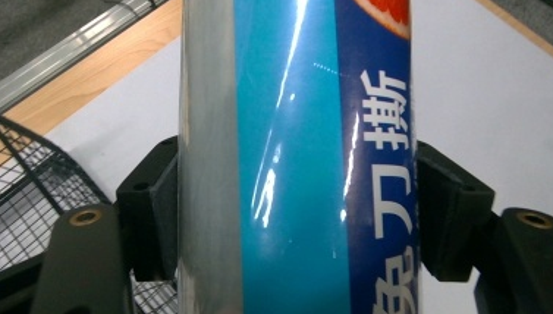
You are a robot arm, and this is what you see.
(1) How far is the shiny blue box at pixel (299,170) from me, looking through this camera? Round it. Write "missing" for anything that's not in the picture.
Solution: The camera is separated from the shiny blue box at pixel (299,170) by 6 centimeters.
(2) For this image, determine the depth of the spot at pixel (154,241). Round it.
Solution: The spot at pixel (154,241) sits 8 centimeters from the camera.
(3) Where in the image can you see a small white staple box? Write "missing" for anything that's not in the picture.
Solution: missing
